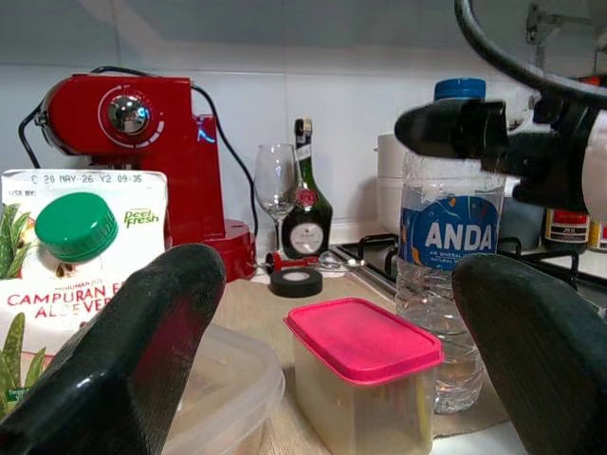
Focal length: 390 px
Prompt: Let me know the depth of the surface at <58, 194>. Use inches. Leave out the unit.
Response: 6.8

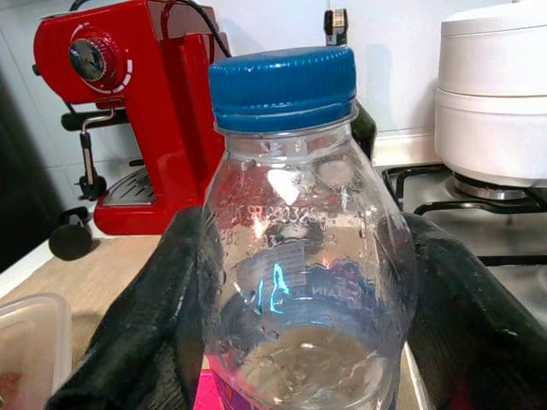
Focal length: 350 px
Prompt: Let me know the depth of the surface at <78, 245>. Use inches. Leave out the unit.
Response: 17.3

